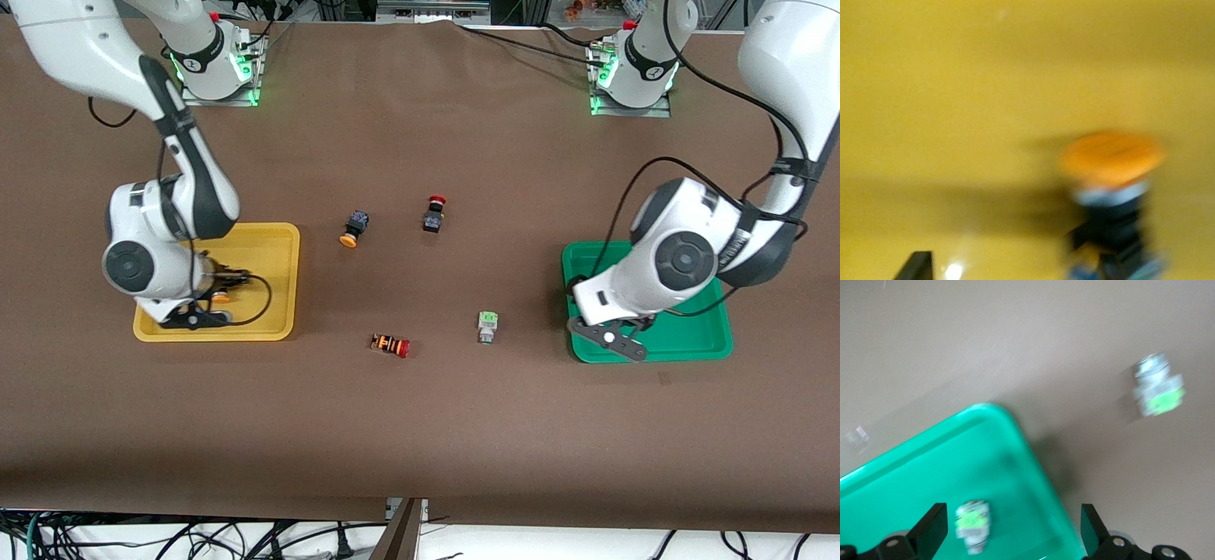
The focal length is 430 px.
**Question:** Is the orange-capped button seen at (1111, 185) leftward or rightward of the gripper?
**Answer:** right

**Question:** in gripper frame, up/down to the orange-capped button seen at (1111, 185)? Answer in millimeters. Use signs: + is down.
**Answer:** -29

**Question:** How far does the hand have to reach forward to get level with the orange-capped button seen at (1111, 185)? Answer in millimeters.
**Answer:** 23

